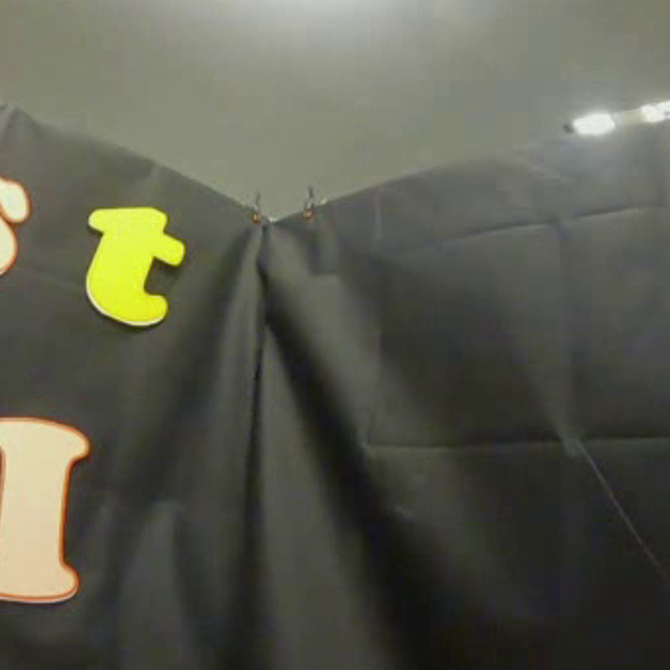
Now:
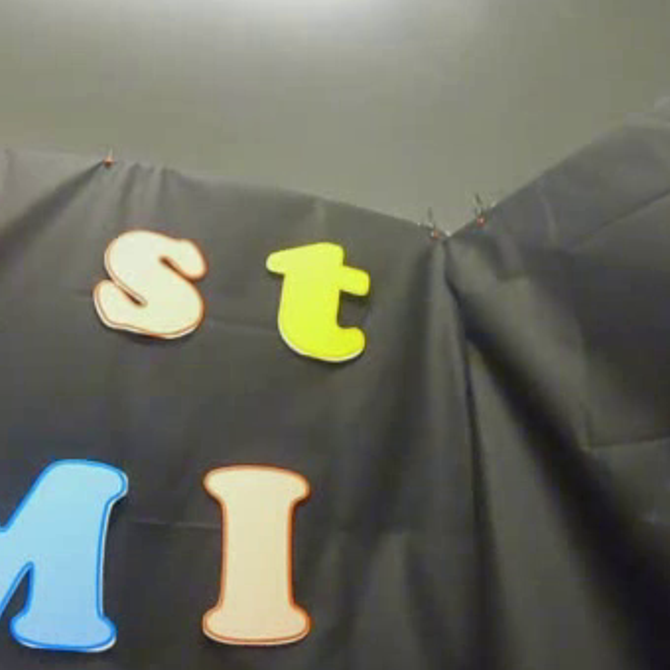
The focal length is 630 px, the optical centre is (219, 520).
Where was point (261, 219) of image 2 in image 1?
[95, 175]
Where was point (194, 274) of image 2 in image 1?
[15, 218]
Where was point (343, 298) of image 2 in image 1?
[155, 265]
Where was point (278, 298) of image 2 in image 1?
[92, 255]
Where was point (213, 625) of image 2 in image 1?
out of view
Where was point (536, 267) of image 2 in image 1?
[352, 268]
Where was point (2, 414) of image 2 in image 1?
out of view
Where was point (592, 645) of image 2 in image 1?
[350, 625]
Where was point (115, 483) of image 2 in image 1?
out of view
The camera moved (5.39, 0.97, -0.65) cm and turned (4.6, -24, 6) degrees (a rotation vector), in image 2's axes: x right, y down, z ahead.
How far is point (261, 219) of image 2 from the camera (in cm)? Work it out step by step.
In image 1: (95, 175)
Lens distortion: too large to triangulate
Depth ≈ 106.1 cm
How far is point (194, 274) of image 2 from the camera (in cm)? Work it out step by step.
In image 1: (15, 218)
Lens distortion: too large to triangulate
Depth ≈ 99.8 cm
